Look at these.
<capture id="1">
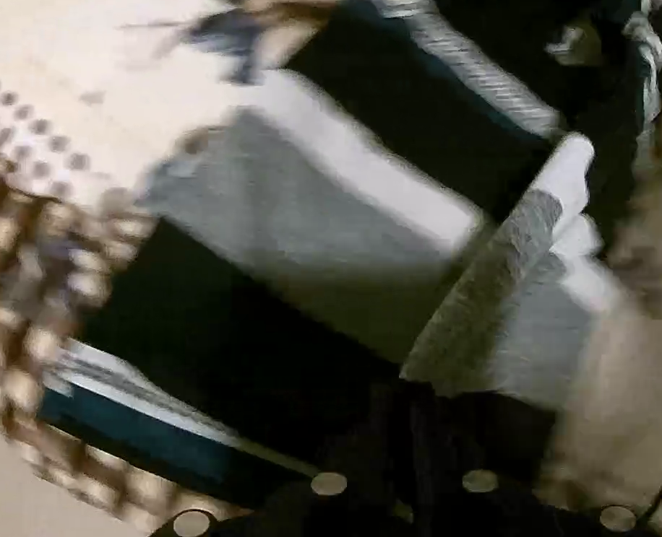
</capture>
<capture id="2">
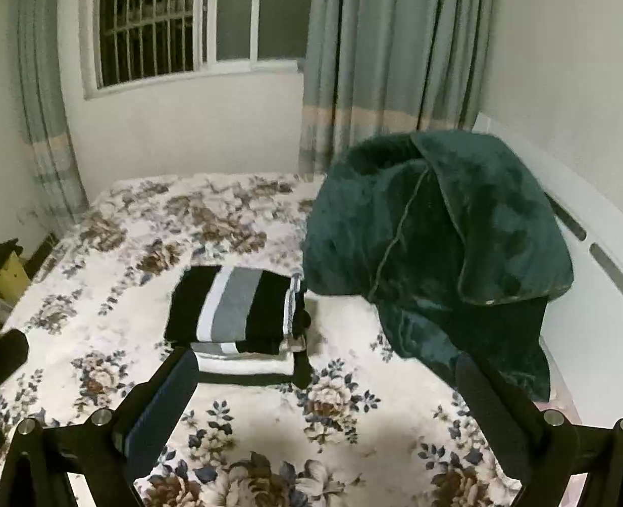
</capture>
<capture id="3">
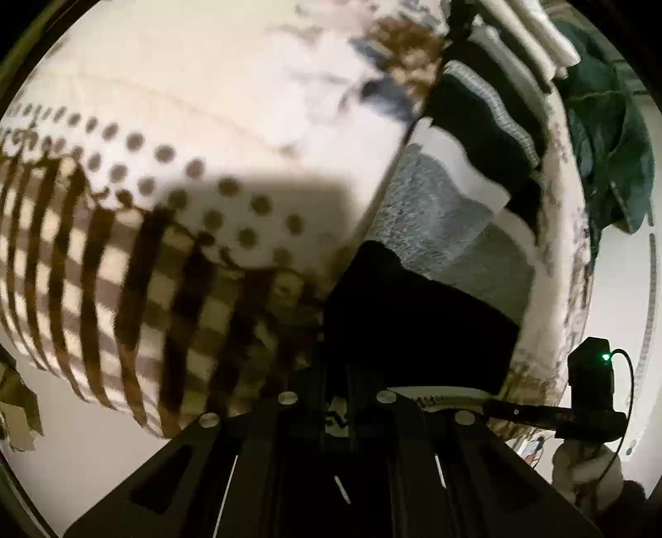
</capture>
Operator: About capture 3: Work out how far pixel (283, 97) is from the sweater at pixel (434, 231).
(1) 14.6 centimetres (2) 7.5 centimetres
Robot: (1)
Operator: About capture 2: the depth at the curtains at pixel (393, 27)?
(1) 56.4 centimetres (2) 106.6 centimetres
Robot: (2)
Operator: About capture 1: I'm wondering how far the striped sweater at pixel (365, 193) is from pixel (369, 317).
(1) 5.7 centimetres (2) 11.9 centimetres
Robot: (1)
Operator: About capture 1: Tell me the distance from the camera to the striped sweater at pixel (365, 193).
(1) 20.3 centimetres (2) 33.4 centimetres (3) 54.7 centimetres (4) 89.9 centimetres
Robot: (1)
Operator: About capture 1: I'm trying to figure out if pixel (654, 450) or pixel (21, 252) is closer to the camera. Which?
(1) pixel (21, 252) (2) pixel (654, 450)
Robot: (1)
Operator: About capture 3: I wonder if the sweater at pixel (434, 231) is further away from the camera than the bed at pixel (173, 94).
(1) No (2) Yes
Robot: (2)
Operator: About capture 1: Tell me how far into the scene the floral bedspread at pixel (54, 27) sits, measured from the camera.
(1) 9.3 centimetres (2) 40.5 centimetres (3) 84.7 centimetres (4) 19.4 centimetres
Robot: (4)
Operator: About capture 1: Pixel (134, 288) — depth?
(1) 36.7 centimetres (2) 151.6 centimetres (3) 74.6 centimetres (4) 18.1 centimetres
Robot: (4)
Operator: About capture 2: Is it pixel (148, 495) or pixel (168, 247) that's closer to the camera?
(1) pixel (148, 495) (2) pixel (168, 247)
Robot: (1)
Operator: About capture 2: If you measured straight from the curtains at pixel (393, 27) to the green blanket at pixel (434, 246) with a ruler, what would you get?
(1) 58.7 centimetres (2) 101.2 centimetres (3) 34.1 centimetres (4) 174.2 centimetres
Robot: (2)
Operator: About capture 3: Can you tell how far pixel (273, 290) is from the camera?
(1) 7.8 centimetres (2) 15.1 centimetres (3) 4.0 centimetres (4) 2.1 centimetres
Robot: (2)
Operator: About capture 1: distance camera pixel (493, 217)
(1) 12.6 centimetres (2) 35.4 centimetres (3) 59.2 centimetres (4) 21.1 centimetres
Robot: (4)
